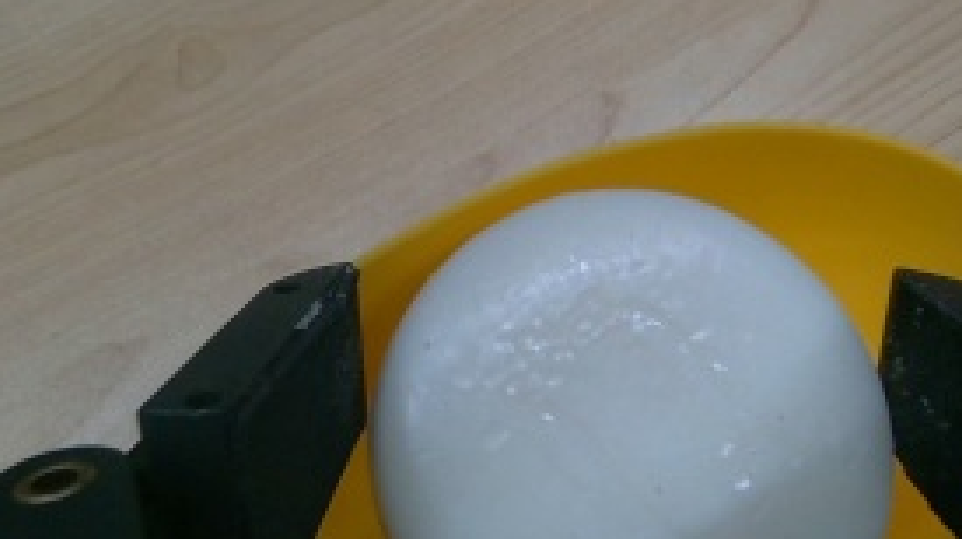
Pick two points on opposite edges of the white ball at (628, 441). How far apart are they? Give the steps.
Real size ≈ 5.1 cm
Opposite edges: (376, 441), (890, 441)
Size in pixels = 890 - 376 = 514 px
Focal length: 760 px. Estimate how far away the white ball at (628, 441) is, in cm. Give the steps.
Depth = focal length * real size / size in pixels = 760 * 5.1 / 514 = 7.5 cm
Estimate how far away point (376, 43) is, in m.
0.182
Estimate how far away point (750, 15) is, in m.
0.192
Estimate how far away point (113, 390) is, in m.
0.148
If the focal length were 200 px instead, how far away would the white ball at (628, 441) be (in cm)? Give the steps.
Depth = focal length * real size / size in pixels = 200 * 5.1 / 514 = 2.0 cm
